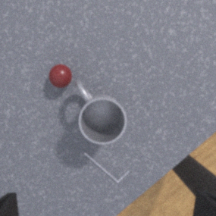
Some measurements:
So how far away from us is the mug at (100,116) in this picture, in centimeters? 36.9 cm.
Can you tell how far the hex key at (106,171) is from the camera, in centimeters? 38.4 cm.
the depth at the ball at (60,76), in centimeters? 32.1 cm.
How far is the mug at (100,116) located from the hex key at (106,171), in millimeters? 105 mm.
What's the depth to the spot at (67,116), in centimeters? 36.9 cm.
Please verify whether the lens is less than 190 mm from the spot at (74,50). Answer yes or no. No.
